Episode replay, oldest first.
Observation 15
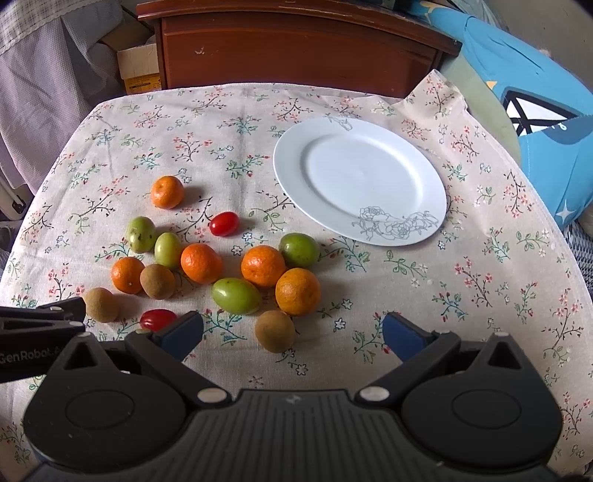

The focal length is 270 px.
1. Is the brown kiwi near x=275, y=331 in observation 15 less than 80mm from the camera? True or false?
false
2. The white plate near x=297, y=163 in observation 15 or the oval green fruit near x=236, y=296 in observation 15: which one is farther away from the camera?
white plate
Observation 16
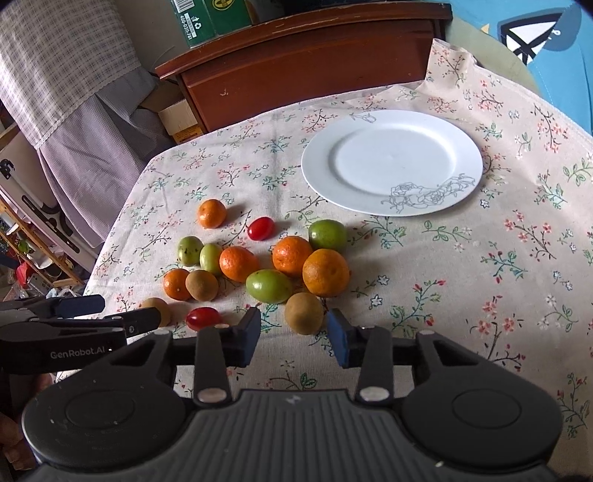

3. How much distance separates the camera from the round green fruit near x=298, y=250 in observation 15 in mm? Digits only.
213
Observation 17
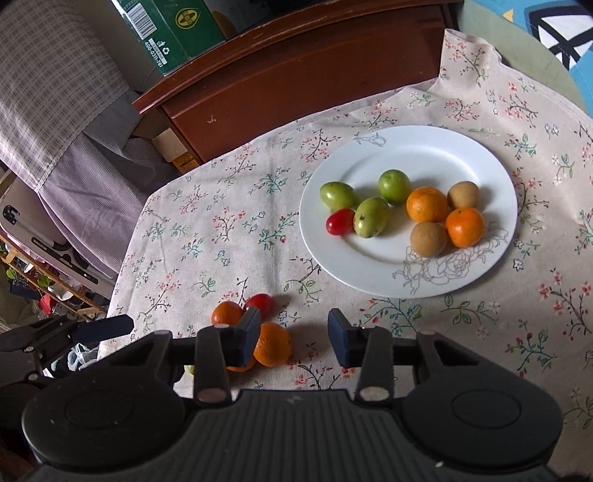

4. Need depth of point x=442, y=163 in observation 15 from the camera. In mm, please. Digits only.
341
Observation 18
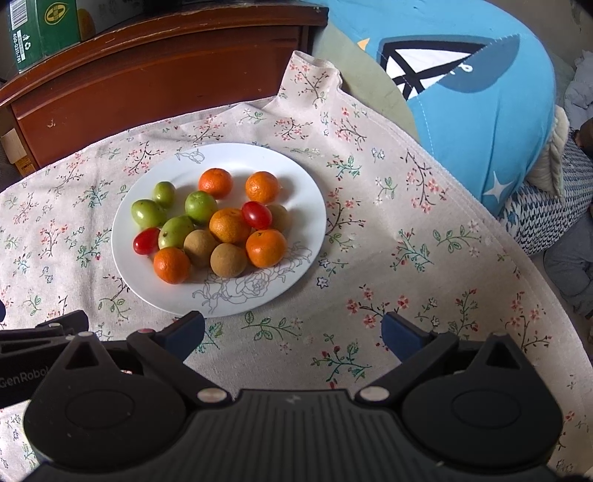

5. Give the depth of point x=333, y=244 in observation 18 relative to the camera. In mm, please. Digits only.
246
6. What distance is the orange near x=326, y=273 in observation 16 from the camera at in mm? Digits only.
188
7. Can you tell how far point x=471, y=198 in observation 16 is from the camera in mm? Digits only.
219
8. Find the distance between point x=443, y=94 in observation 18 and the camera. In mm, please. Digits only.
162
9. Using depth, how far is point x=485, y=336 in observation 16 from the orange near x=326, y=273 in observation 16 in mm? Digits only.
122
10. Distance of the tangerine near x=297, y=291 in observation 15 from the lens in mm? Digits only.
188
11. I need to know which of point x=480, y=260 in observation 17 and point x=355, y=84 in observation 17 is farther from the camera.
point x=355, y=84 in observation 17
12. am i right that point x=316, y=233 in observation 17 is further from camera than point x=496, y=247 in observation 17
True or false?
true
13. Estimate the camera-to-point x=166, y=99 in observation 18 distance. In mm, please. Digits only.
314
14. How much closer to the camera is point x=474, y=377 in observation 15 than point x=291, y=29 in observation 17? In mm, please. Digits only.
202
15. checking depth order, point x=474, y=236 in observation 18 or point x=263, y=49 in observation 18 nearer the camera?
point x=474, y=236 in observation 18
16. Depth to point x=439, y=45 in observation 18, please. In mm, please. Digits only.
144
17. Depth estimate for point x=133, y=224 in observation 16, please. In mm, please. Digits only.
357
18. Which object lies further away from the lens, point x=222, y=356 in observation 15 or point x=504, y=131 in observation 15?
point x=504, y=131 in observation 15
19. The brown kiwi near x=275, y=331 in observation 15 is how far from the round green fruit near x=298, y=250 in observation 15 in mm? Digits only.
66
